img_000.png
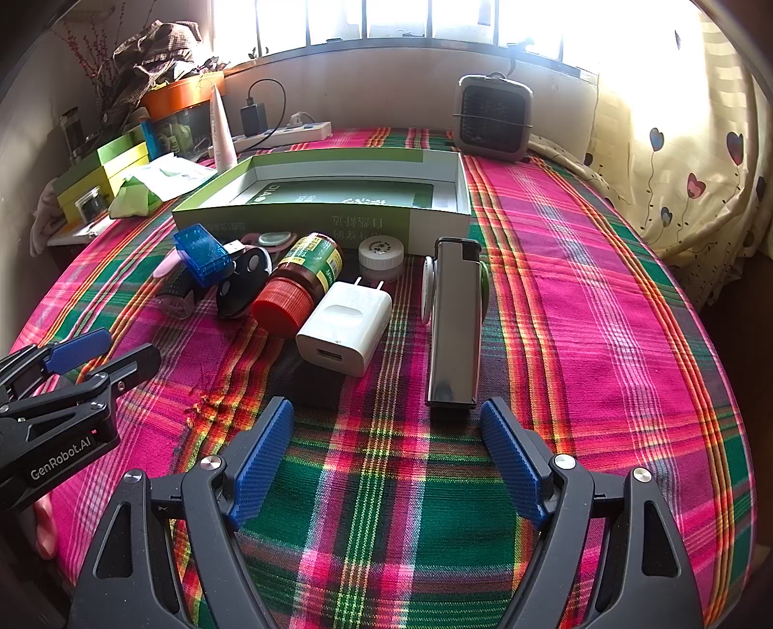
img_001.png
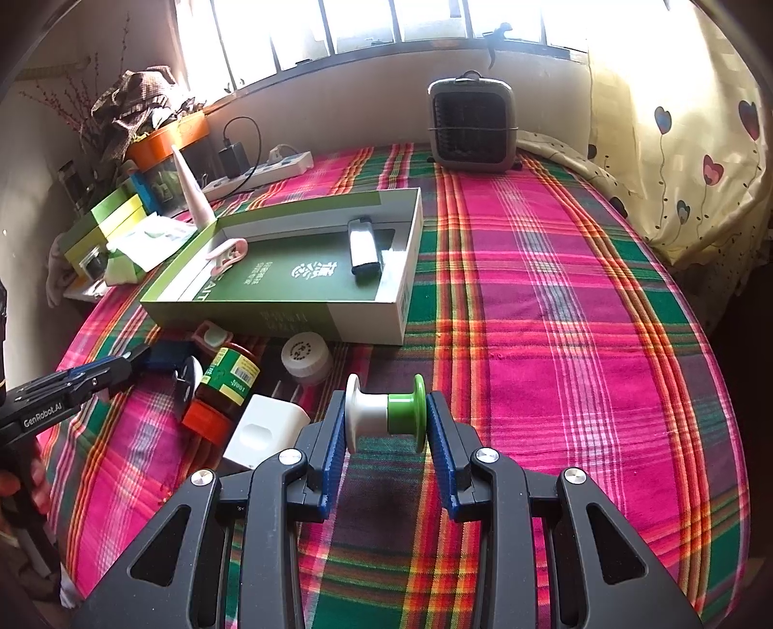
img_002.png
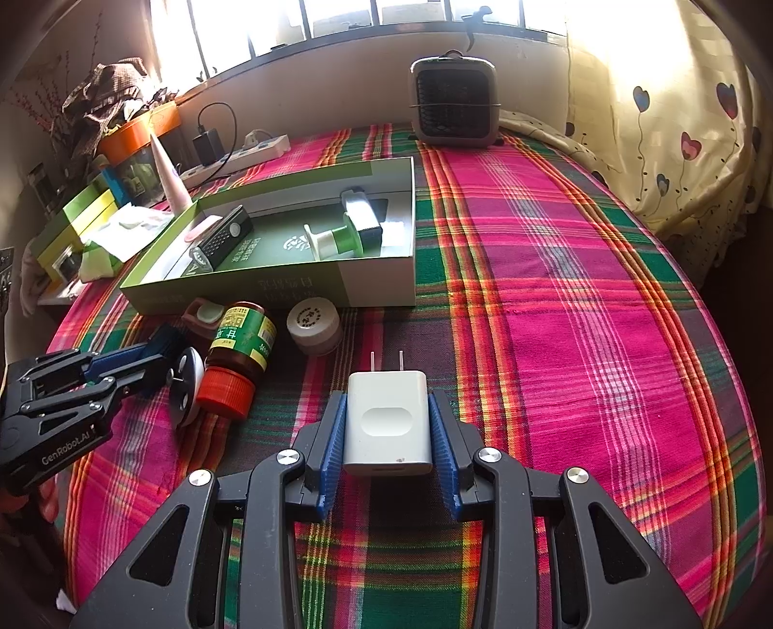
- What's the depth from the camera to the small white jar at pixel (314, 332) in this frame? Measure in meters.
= 0.142
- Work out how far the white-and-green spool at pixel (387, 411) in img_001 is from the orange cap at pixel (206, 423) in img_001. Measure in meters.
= 0.098
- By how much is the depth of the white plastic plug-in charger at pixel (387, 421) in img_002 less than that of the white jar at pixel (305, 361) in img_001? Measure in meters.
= 0.050
